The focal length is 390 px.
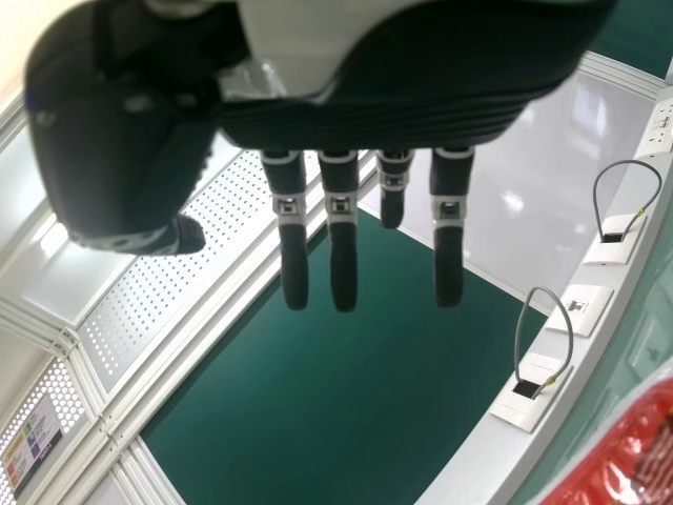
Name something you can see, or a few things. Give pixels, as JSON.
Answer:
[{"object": "packet", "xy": [627, 463]}]

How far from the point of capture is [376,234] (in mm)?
667

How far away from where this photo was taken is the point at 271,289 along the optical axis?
0.66 m
